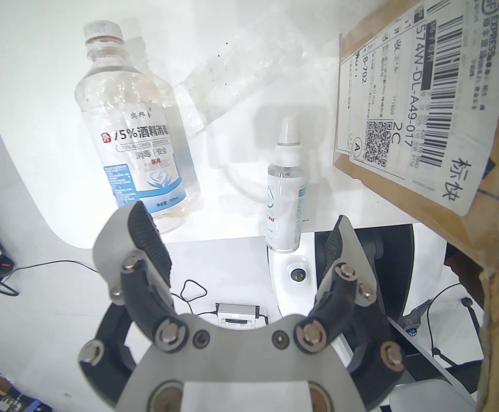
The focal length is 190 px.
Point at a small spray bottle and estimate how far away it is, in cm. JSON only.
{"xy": [286, 176], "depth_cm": 17.2}
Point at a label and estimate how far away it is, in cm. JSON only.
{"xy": [130, 136], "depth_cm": 14.5}
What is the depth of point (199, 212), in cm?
23.8
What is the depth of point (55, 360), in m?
1.738
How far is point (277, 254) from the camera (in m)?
0.601
